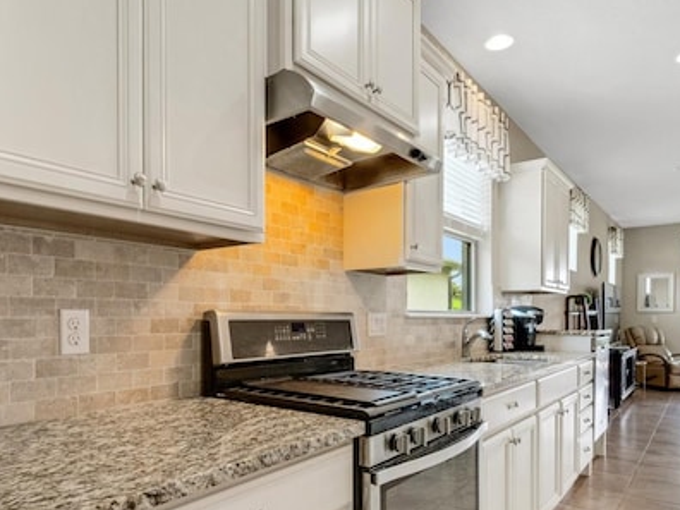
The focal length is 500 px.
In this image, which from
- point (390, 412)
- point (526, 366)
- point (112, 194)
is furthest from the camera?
point (526, 366)

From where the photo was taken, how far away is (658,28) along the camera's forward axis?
2.85m

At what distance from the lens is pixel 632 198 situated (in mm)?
7143

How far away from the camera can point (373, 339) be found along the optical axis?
94.8 inches

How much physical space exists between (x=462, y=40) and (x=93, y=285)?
98.7 inches

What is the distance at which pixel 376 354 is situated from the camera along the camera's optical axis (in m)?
2.41

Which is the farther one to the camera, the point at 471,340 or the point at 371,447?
the point at 471,340

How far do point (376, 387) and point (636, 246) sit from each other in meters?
9.71

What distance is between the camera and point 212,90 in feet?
4.37

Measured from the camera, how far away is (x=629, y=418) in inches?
214

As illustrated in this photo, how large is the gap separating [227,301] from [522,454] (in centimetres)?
152

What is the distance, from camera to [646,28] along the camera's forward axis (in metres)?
2.86

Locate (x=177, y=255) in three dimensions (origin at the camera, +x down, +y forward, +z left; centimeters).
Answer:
(0, 159, 51)

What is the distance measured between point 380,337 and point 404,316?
255 mm

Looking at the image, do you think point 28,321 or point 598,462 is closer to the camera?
point 28,321

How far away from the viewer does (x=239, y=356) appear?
1650mm

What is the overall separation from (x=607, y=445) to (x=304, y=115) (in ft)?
13.8

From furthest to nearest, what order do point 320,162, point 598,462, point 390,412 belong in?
point 598,462, point 320,162, point 390,412

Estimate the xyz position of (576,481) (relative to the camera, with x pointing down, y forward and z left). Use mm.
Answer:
(1531, 3283, -1592)

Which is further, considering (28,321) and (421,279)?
(421,279)

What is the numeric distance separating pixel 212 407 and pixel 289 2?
1.20m

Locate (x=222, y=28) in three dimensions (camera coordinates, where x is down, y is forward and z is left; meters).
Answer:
(-0.59, 1.37, 0.31)

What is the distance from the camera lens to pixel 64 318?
1.30 m
